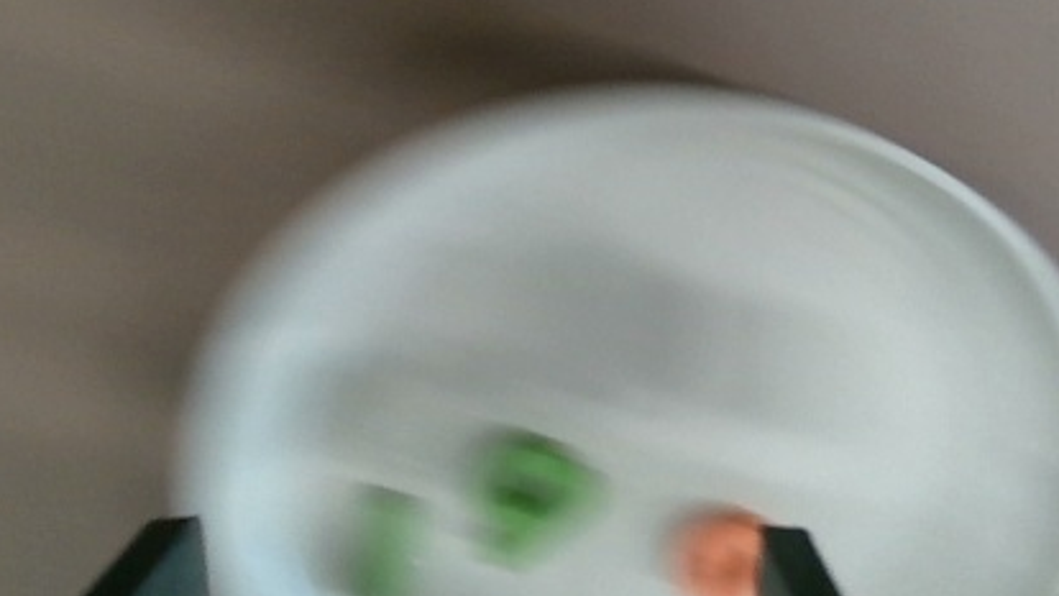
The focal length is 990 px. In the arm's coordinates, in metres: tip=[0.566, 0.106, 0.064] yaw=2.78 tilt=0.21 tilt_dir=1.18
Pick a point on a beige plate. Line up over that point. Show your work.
Beige plate: at (753, 264)
Spot straight below the gripper: (504, 370)
Error right in the picture ≈ 0.054 m
Error up in the picture ≈ 0.026 m
Picture right, in the arm's axes = (cos(yaw), sin(yaw)) = (cos(2.78), sin(2.78)) = (-0.935, 0.354)
Picture up, in the arm's axes = (-sin(yaw), cos(yaw)) = (-0.354, -0.935)
Move = error right × picture right + error up × picture up = 0.054 × (-0.935, 0.354) + 0.026 × (-0.354, -0.935) = (-0.060, -0.005) m
Goal = tip + move = (0.566, 0.106) + (-0.060, -0.005) = (0.506, 0.101) m
Length of the move = √((-0.060)² + (-0.005)²) = 0.060 m
Already lined up (within 0.02 m)? 0.060 ≥ 0.02, so no
